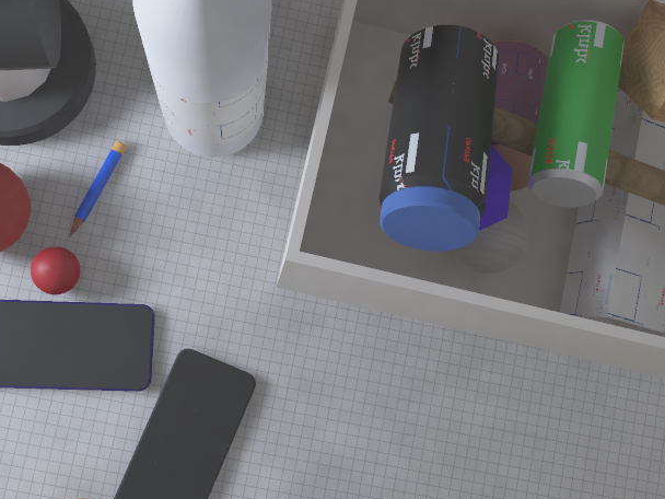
What depth does the camera see the box at pixel <637, 232> at, in centimetres?
75.1 cm
Where along the depth axis is the spot at <413, 131>, counting from the camera, in centimetres?
62.3 cm
What's the depth to the pen at pixel <97, 185>, in centimetres?
78.7 cm
